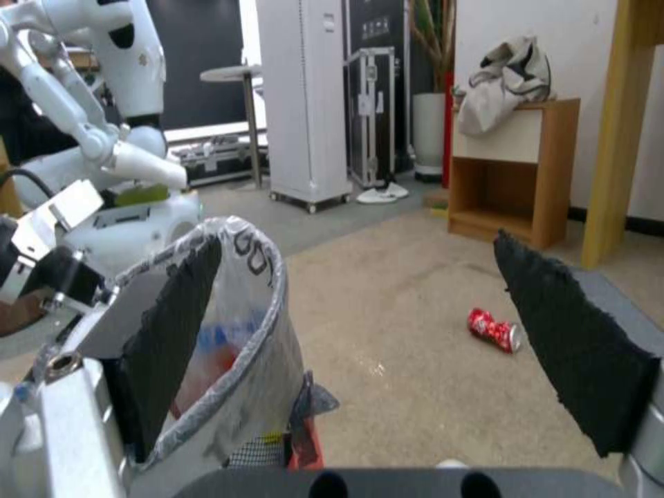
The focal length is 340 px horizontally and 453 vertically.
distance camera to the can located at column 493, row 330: 3 ft
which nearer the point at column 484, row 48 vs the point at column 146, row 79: The point at column 146, row 79
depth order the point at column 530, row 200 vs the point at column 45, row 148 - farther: The point at column 45, row 148
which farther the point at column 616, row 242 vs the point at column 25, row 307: The point at column 616, row 242
